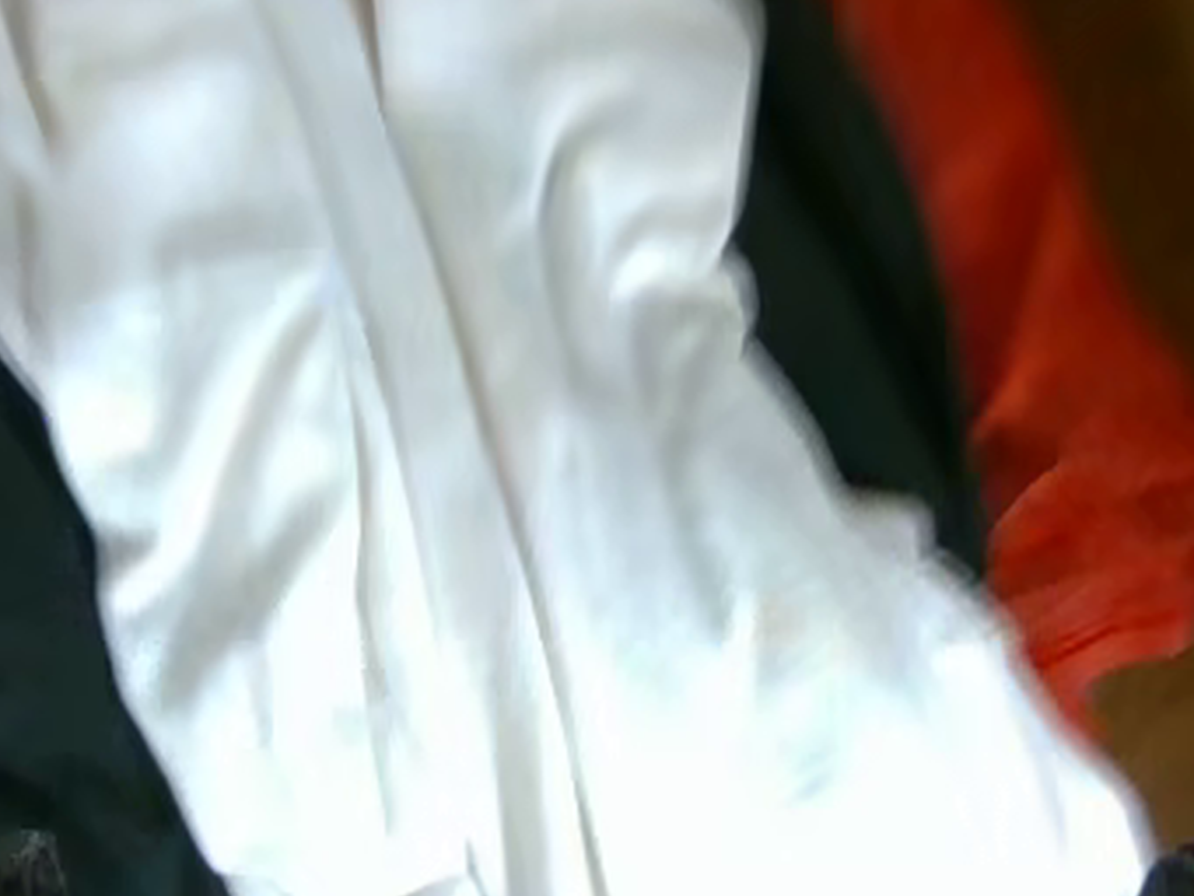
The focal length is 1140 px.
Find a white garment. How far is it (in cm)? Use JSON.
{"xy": [635, 789], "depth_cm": 18.7}
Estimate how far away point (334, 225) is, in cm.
17.4
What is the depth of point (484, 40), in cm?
18.7
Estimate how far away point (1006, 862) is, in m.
0.224
